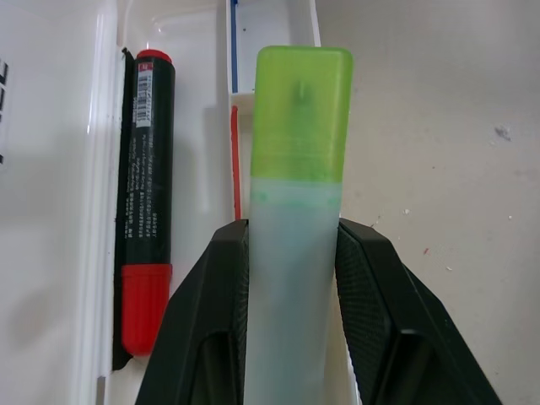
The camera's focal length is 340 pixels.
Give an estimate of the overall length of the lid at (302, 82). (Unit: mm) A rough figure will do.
37

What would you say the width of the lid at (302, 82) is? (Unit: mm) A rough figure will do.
27

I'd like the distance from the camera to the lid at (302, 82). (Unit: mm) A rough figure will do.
92

